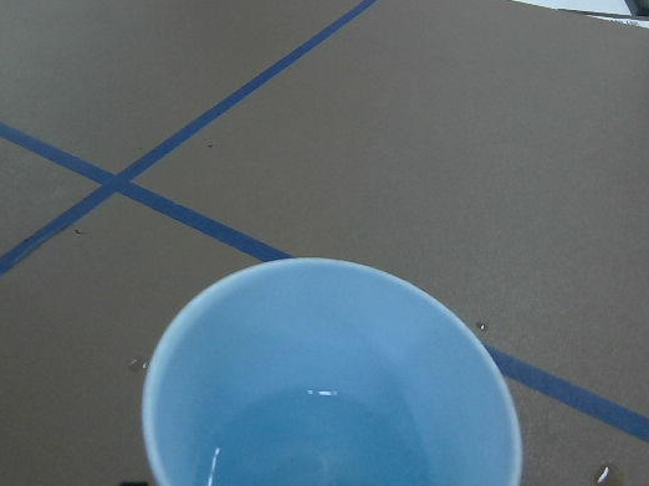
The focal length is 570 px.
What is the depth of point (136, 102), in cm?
37.7
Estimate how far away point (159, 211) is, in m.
0.292
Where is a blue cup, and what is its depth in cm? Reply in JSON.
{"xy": [307, 371], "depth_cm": 19.6}
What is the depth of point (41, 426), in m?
0.201
